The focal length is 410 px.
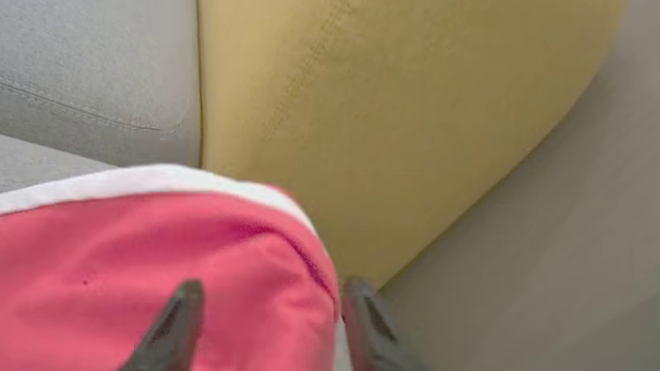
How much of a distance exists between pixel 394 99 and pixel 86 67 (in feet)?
1.033

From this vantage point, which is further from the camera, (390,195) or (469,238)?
(469,238)

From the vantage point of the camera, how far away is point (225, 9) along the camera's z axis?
0.614 metres

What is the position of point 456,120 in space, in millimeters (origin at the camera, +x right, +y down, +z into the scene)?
(118, -60, 426)

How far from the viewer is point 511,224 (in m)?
0.501

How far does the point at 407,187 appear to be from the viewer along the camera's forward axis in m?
0.465

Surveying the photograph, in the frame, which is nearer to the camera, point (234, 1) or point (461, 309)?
point (461, 309)

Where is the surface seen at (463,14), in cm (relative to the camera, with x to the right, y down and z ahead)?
(10.4, -13.4, 37.0)

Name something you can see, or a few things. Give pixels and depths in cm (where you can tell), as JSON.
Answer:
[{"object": "garment", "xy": [69, 322]}, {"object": "yellow backrest", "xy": [380, 60], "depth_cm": 37.5}]

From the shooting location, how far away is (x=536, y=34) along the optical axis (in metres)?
0.397

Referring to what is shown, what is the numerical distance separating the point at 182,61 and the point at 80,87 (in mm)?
202

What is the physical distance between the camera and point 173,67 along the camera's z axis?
0.541 meters

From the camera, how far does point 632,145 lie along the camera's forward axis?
43.1 centimetres

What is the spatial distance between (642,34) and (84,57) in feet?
1.848

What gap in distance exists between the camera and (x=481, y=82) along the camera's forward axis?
40.8cm

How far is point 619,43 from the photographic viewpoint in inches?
18.78

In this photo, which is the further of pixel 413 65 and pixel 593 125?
pixel 593 125

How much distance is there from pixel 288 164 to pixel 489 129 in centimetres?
20.1
